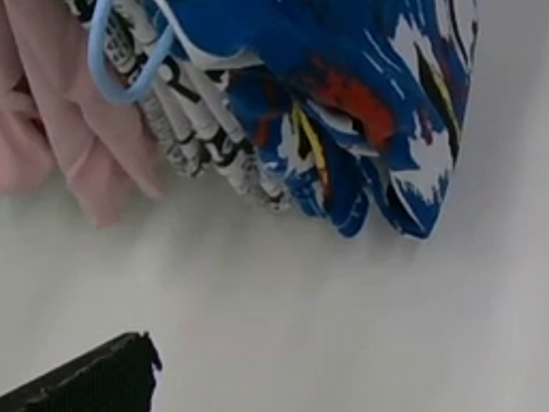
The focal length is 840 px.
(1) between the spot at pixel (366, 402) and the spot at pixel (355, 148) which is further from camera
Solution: I think the spot at pixel (366, 402).
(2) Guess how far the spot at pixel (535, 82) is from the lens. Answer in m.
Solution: Depth: 0.555m.
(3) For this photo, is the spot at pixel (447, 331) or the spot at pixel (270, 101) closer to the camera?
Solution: The spot at pixel (270, 101) is nearer the lens.
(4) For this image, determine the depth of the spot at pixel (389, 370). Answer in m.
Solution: That's 0.470m.
